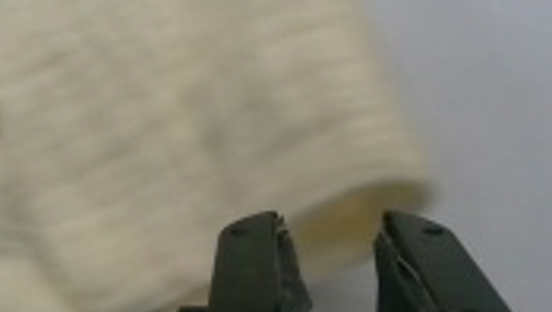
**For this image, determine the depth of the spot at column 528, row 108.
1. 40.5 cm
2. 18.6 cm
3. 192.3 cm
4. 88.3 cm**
2

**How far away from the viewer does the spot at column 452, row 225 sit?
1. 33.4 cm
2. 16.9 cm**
2

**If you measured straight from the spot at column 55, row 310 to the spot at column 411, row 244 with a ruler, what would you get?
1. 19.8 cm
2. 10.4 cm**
2

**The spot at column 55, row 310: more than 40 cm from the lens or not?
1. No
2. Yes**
1

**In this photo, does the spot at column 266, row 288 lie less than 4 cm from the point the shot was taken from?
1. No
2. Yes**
1

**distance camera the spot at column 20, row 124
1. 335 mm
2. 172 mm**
2

